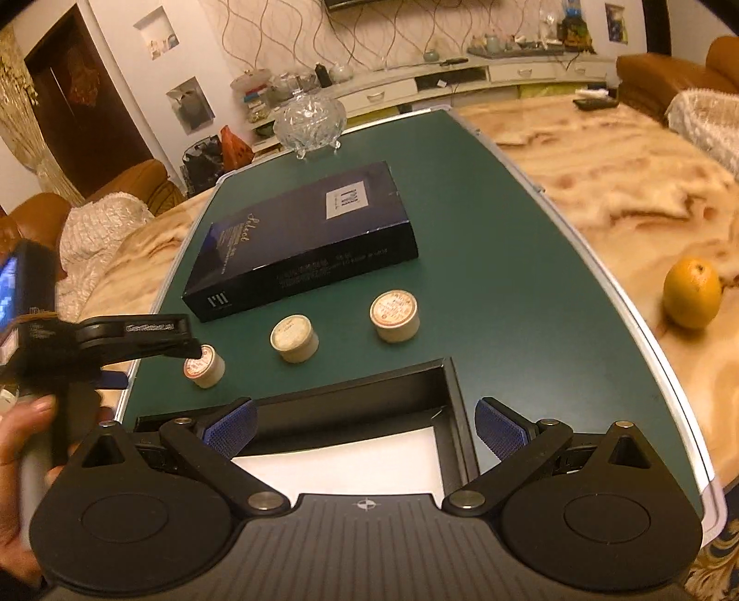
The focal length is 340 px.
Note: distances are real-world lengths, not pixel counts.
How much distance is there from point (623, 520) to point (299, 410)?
0.213m

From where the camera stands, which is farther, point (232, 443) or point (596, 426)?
point (596, 426)

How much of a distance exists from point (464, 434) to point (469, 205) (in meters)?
0.306

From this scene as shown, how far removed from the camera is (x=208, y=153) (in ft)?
5.962

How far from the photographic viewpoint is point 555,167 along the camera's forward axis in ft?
1.399

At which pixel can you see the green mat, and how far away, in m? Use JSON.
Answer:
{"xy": [485, 241], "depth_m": 0.343}

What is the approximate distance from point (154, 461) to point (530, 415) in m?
0.228

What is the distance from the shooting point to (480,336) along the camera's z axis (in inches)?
10.79

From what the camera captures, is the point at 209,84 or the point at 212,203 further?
the point at 209,84

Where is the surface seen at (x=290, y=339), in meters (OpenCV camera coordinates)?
(-0.067, 0.019, 0.300)

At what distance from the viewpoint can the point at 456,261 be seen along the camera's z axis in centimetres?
33.6

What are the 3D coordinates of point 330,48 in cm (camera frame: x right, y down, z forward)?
(-21.5, -161.8, 159.9)

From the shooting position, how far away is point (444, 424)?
23.0 cm

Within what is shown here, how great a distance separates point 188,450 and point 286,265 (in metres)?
0.289

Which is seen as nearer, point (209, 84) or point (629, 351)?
point (629, 351)

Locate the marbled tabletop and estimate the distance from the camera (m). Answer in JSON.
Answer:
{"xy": [624, 185], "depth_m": 0.364}

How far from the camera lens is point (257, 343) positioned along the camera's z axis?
13.47 inches

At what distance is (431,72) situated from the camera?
1522 millimetres

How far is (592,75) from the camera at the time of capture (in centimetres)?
141.6
